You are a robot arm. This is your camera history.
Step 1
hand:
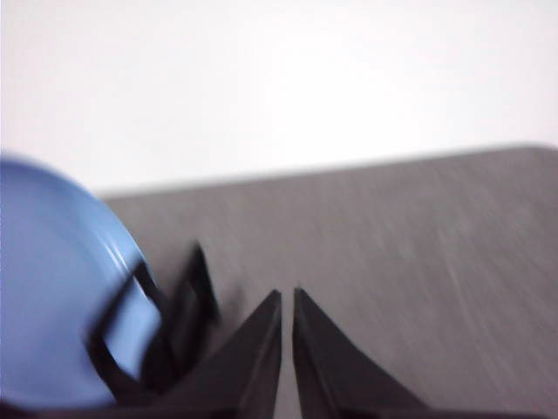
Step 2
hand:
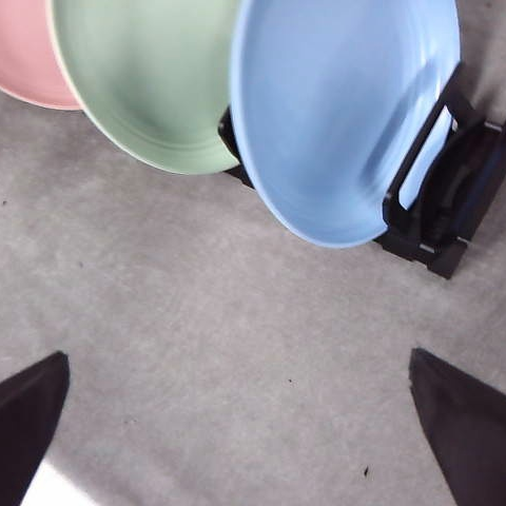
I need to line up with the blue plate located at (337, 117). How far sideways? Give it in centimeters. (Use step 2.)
6.4 right

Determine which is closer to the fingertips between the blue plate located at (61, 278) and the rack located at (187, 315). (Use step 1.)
rack

